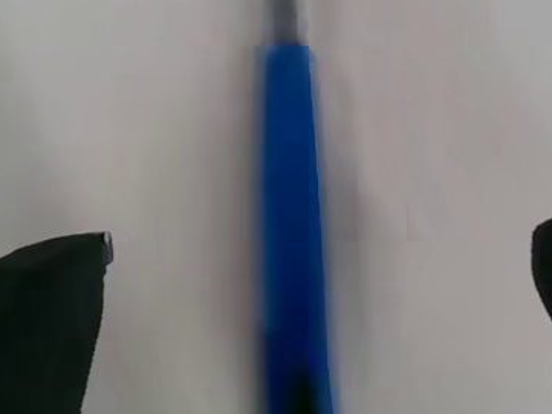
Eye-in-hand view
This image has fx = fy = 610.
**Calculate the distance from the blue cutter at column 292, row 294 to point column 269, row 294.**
5 mm.

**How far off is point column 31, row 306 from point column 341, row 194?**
84 mm.

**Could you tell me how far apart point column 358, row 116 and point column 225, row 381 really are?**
70 mm.

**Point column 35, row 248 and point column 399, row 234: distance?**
81 mm.

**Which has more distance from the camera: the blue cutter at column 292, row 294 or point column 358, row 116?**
Point column 358, row 116.

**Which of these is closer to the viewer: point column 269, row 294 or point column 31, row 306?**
Point column 31, row 306.

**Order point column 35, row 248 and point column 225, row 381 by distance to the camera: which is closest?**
Point column 35, row 248.

